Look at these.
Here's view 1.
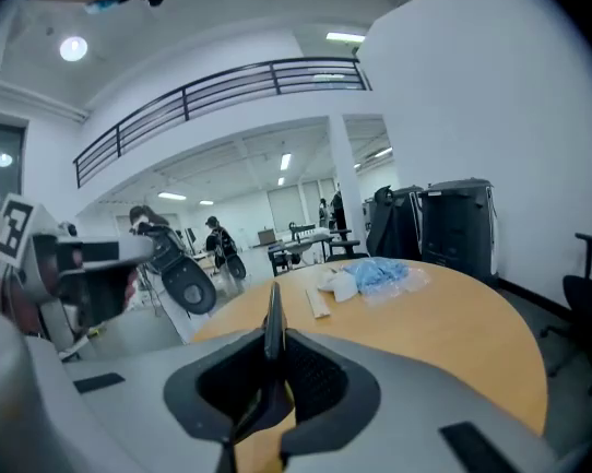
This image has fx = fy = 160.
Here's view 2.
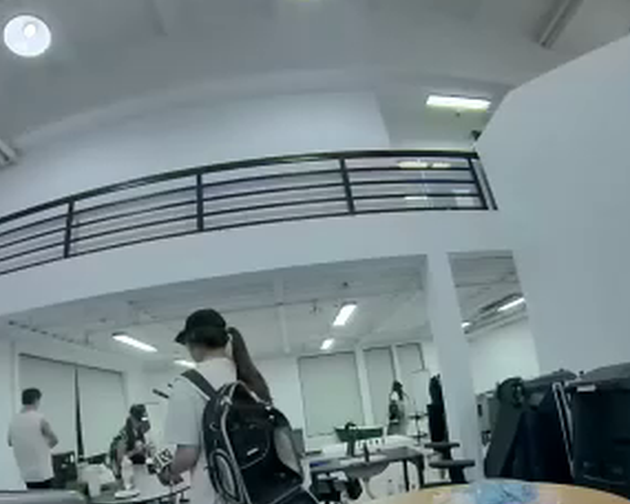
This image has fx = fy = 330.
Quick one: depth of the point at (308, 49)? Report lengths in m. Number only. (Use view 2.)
3.73
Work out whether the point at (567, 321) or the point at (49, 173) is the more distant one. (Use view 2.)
point at (49, 173)
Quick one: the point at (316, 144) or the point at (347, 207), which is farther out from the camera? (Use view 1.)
point at (316, 144)
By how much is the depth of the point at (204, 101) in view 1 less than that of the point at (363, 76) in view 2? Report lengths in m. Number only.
2.20
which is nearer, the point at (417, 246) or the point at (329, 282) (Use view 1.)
point at (329, 282)
